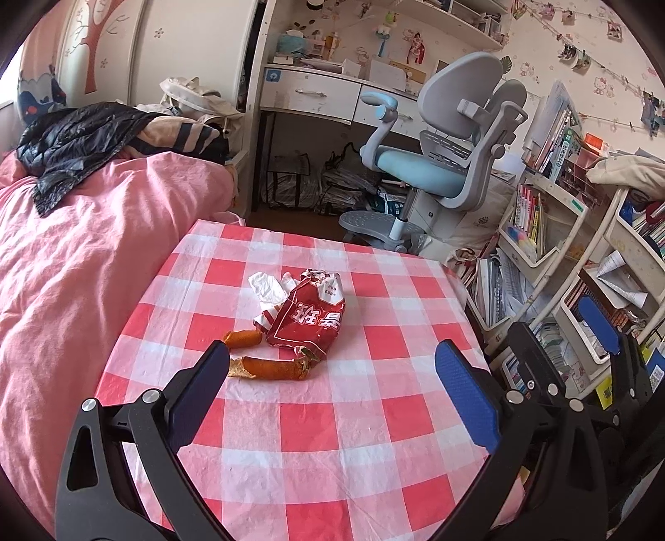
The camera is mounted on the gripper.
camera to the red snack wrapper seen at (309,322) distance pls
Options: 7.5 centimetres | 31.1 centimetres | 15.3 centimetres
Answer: 31.1 centimetres
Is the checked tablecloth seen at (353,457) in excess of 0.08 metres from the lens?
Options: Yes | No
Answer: Yes
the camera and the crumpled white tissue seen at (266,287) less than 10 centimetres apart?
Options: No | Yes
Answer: No
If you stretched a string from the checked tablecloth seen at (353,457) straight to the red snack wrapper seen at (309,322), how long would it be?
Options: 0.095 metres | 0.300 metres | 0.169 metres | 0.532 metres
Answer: 0.169 metres
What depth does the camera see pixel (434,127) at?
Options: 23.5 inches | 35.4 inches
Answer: 23.5 inches
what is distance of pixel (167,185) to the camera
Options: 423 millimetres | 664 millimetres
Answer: 423 millimetres
